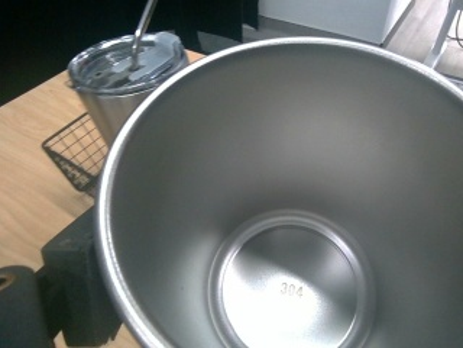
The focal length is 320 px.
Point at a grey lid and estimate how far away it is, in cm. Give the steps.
Location: (102, 74)
Edge pixels: (72, 78), (182, 51)
Span in the image = √((182 − 72)² + (78 − 51)²) = 113 px
True span ≈ 8.2 cm
Depth = focal length × true span ÷ span in the image = 320 × 8.2 ÷ 113 = 23.2 cm
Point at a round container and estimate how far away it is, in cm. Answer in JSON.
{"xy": [321, 215], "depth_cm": 12.2}
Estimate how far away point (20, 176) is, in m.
0.384
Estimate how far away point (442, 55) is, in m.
1.704
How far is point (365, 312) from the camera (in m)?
0.105
